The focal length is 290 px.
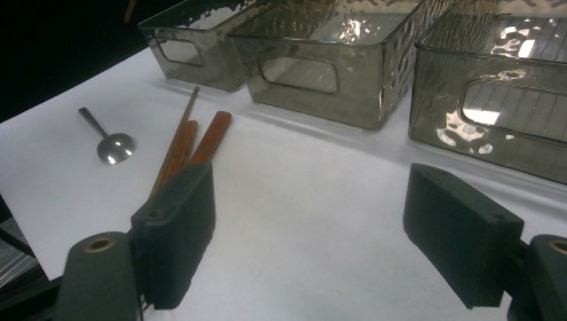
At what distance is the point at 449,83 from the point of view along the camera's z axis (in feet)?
0.589

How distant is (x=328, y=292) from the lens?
0.163 metres

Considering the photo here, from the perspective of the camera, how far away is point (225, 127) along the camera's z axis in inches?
11.40

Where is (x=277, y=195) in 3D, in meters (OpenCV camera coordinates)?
(-0.004, 0.027, 0.222)

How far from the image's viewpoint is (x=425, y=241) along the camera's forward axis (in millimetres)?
89

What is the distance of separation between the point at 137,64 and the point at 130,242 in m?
0.506

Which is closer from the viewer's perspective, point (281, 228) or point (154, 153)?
point (281, 228)

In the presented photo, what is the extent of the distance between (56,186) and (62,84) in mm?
389

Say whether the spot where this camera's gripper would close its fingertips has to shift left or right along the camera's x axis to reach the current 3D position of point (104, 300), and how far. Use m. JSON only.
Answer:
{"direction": "left", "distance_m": 0.038}

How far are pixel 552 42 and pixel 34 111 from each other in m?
0.661

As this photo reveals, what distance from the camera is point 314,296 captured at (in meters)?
0.163

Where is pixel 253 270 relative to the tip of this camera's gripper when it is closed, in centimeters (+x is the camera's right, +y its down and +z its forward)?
(-2.7, 6.3, 7.0)

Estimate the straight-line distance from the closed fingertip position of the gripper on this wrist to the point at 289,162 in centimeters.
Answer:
13.2

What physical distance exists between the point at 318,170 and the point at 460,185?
0.497ft

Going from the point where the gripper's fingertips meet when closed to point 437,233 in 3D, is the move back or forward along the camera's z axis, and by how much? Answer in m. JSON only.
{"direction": "back", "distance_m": 0.029}

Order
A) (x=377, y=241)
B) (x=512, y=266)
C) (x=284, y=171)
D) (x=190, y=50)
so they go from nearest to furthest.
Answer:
(x=512, y=266), (x=377, y=241), (x=284, y=171), (x=190, y=50)

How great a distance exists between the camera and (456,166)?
205mm

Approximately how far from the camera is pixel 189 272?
0.076 m

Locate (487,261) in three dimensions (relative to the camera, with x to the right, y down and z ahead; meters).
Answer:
(0.047, 0.024, 0.067)

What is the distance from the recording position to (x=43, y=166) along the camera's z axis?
32.1 centimetres

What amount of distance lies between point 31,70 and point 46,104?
0.557 feet

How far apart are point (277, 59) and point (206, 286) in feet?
0.626

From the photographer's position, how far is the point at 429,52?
0.578 feet

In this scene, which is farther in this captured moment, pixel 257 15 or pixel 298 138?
pixel 257 15

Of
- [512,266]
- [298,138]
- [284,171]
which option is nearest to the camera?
[512,266]

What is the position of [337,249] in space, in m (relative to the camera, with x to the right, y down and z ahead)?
(0.034, 0.055, 0.181)

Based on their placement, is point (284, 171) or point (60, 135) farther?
point (60, 135)
